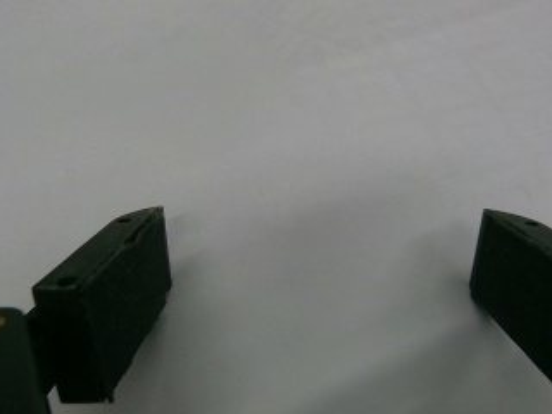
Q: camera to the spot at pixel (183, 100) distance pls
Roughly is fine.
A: about 14 cm
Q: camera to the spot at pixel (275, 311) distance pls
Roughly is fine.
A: about 10 cm
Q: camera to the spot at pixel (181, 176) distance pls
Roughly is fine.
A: about 13 cm
